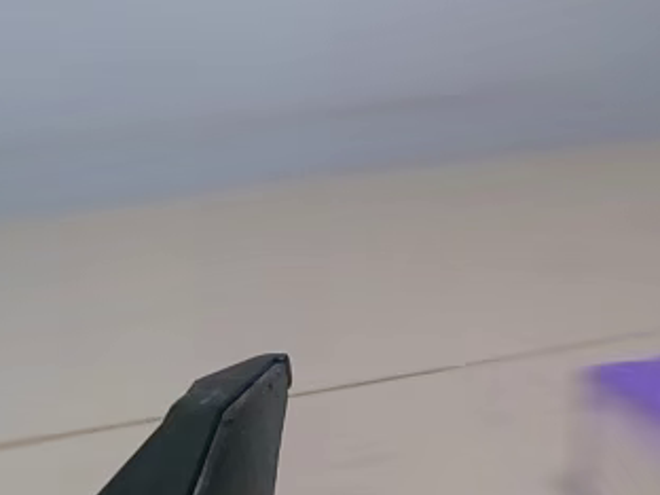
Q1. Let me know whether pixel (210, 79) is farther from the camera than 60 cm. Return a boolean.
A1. True

